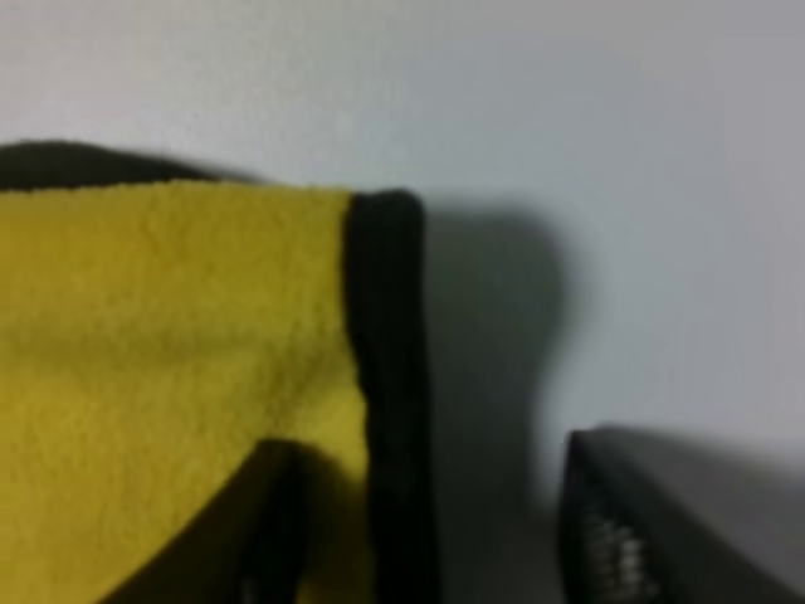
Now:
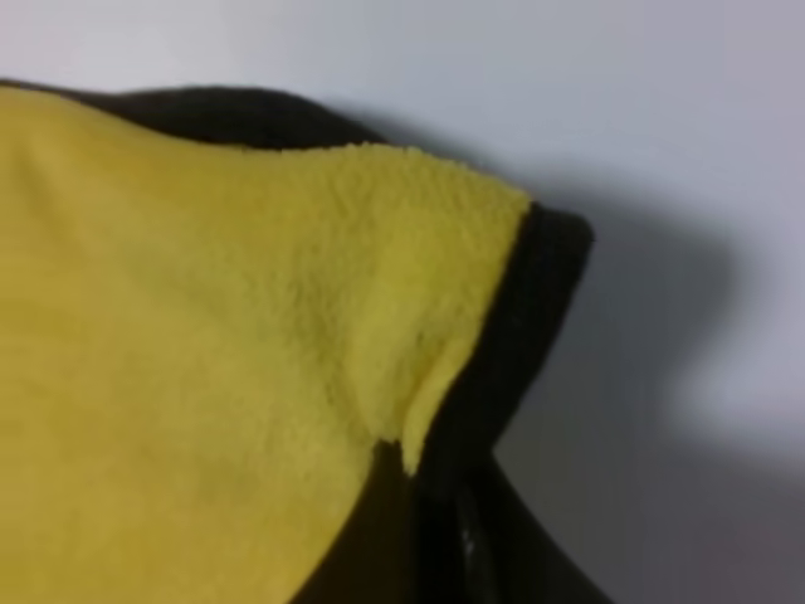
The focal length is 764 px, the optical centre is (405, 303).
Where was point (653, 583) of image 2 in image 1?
out of view
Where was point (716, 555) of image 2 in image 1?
out of view
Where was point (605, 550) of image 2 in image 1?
out of view
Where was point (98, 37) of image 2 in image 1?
out of view
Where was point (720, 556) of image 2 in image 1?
out of view
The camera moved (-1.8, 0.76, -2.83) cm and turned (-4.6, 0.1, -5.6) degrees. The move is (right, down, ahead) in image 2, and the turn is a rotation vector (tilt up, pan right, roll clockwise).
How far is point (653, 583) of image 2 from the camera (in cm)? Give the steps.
Match in image 1: out of view, so can't triangulate
Depth by eye ≈ 14.5 cm
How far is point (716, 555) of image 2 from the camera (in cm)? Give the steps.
Match in image 1: out of view, so can't triangulate
Depth by eye ≈ 14.1 cm
